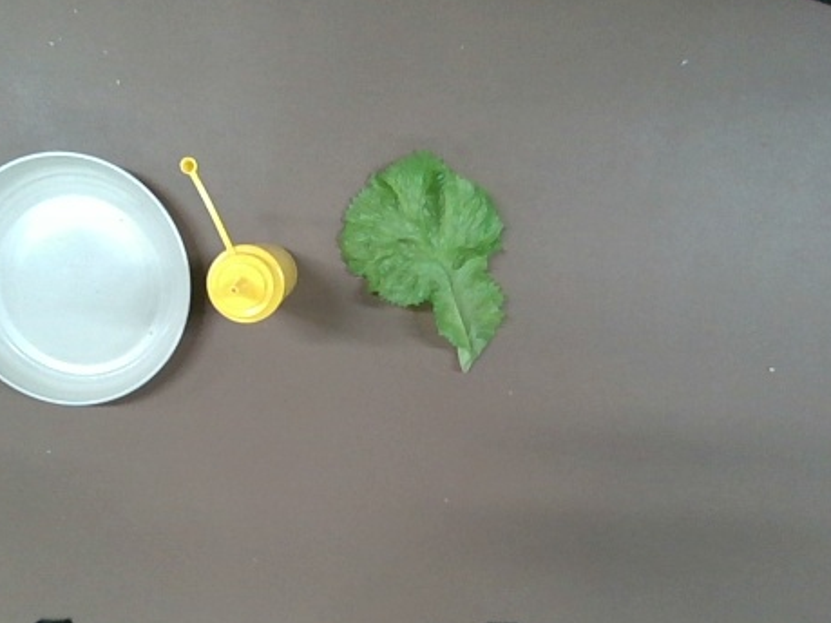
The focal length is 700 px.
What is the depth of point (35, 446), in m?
0.602
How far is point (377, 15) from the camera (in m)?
0.524
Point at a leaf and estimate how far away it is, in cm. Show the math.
Position in the image: (422, 227)
Edges: (366, 186), (502, 306)
Span in pixels = √((502 - 366)² + (306 - 186)²) = 181 px
Physical span ≈ 14.2 cm
Distance = focal length × physical span / span in pixels = 700 × 14.2 / 181 = 54.9 cm
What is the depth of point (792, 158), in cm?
52.9
